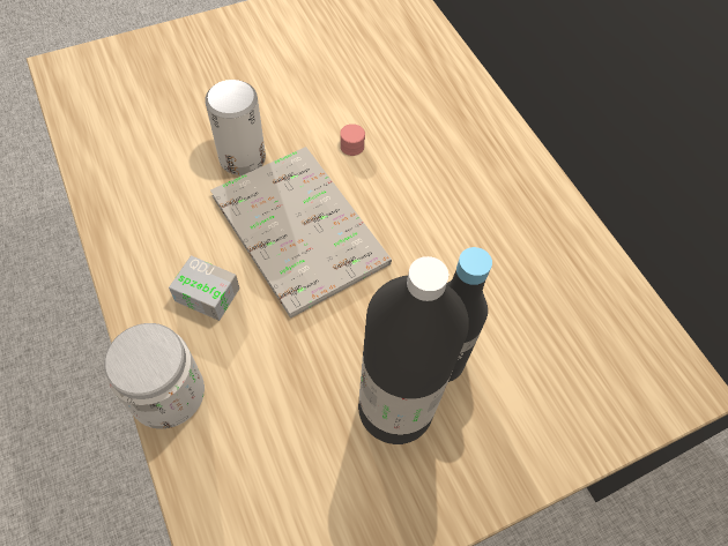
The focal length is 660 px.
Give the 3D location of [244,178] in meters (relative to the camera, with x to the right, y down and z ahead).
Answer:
(-0.165, -0.130, 0.902)

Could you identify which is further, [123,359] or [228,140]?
[228,140]

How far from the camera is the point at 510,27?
109.1 cm

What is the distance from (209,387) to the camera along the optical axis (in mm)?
765

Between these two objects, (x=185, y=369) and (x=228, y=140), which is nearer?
(x=185, y=369)

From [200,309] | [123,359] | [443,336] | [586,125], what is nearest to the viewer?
[443,336]

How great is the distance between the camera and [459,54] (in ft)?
3.48

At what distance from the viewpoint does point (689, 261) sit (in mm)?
897

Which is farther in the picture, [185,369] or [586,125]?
[586,125]

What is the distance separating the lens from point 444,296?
20.13 inches

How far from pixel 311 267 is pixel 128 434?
2.822ft

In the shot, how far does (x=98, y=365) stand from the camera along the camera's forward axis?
1542mm

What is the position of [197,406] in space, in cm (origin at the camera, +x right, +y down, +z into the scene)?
(-18.8, 15.1, 74.0)

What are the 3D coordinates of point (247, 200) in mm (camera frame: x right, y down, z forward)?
(-157, -98, 884)

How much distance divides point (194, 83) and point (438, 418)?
626 mm

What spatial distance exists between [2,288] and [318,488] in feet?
4.17

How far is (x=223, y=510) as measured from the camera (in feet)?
2.29

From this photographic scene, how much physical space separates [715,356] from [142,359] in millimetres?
759

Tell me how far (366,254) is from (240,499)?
33.2 cm

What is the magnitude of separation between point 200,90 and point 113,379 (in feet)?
1.70

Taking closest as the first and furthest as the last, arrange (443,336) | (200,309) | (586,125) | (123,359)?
(443,336) < (123,359) < (200,309) < (586,125)

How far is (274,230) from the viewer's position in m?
0.86

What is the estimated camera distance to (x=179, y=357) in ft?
2.19
